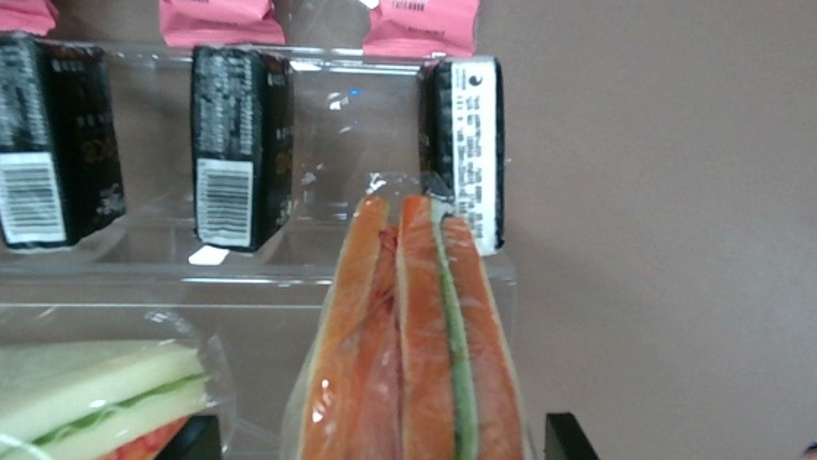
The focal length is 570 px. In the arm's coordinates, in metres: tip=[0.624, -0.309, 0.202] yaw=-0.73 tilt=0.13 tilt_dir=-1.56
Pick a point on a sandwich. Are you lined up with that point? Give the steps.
Sandwich: at (54, 422)
Where the gripper would land: (388, 420)
Error right in the image ≈ -0.102 m
Error up in the image ≈ -0.008 m
Image right, in the arm's axes = (cos(yaw), sin(yaw)) = (cos(-0.73), sin(-0.73)) = (0.745, -0.667)
Image up, in the arm's axes = (-sin(yaw), cos(yaw)) = (0.667, 0.745)
Move = error right × image right + error up × image up = -0.102 × (0.745, -0.667) + (-0.008) × (0.667, 0.745) = (-0.081, 0.062) m
New position = tip + move = (0.624, -0.309) + (-0.081, 0.062) = (0.543, -0.247) m
Distance to move = √((-0.081)² + 0.062²) = 0.102 m
Lined up (within 0.02 m)? 0.102 ≥ 0.02, so no
